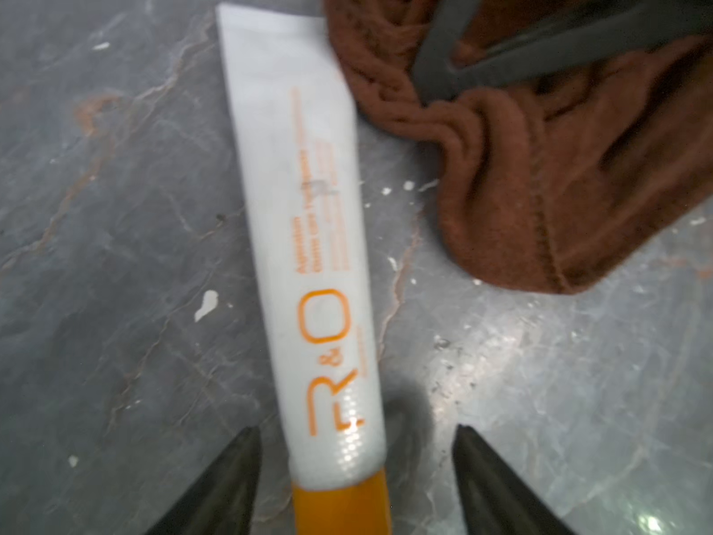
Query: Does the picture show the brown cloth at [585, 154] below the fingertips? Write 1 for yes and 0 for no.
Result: 0.
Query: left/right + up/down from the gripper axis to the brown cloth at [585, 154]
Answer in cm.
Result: To line the gripper up with the brown cloth at [585, 154] in its own frame, it should move 8.7 cm to the right and 7.3 cm up.
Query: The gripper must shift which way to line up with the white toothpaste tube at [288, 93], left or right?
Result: Pretty sure it's left.
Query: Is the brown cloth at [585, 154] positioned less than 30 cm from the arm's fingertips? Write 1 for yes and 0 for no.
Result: 1
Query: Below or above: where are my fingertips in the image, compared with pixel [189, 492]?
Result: In the image, the fingertips are above pixel [189, 492].
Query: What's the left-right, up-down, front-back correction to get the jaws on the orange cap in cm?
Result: 0.1 cm to the left, 0.8 cm down and 1.5 cm back from the fingertips.
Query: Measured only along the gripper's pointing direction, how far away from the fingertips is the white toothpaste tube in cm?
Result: 5.5 cm forward.
